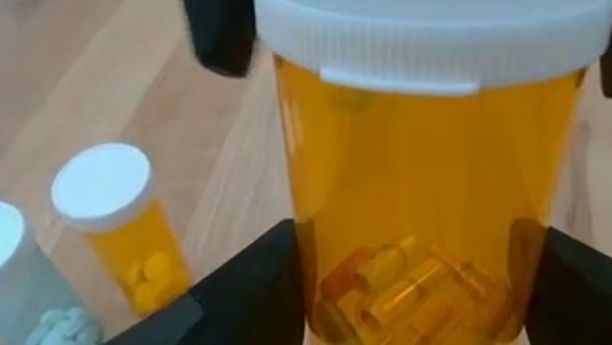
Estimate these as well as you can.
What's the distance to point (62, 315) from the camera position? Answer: 17.5 cm
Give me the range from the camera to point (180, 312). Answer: 7.2 cm
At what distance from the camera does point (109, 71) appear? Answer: 28.7 cm
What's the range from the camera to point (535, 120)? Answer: 6.1 cm
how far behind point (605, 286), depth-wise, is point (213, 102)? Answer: 19.1 cm
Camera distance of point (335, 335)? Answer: 8.6 cm
